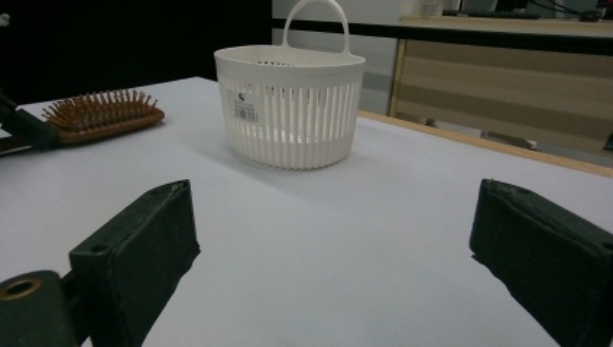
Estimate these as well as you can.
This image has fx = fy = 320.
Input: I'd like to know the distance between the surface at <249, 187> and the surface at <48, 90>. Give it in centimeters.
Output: Estimated: 130.2 centimeters.
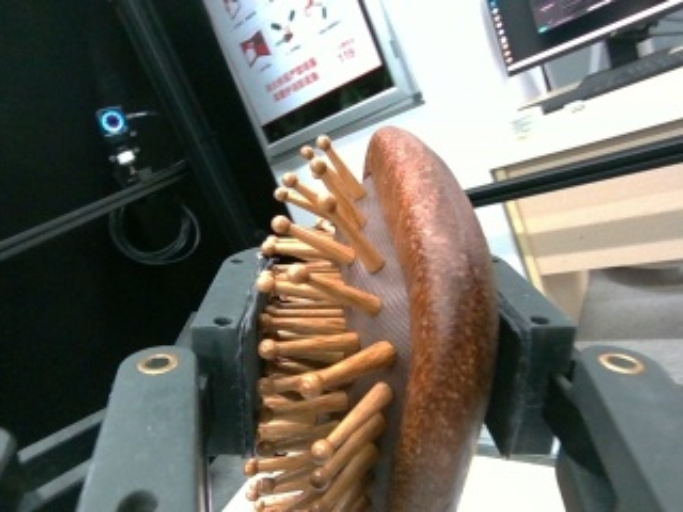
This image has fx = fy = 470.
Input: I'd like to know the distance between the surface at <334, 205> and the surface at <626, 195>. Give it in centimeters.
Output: Estimated: 128.4 centimeters.
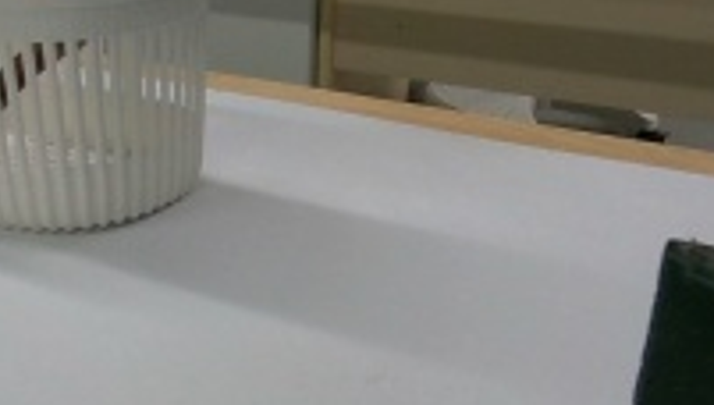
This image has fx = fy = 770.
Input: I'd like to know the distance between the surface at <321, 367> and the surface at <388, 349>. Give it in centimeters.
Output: Estimated: 2.4 centimeters.
